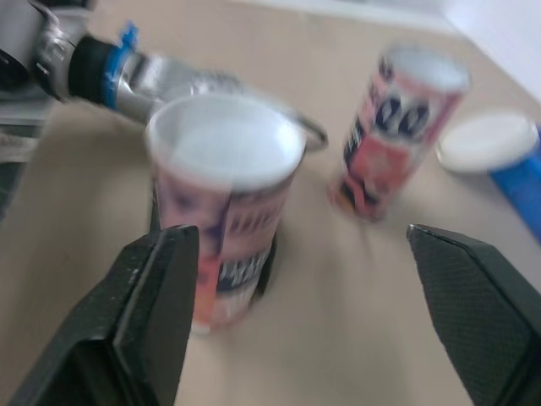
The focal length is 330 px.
What depth does the camera see point (487,183) at? (in cm) Digits only.
=> 39.2
Looking at this photo, what's the depth of point (434,322)? (in cm) Digits only.
=> 9.0
How far does point (208,312) sit from point (487,183)? (in cm) Digits only.
=> 36.3
Estimate the camera's range to point (160,170). (in cm) Digits only.
=> 13.6
How much depth separates point (290,129) from point (359,182)? (in cm) Digits only.
=> 13.4
What is the direct line distance between point (391,60) and point (434,322)? (in cm) Digits only.
=> 19.9
Would point (391,60) be more than 54 cm from the camera in this shot? Return a boolean.
=> false
Please tell me the depth of point (208,312) as seen from the camera. (in cm) Digits only.
=> 20.3
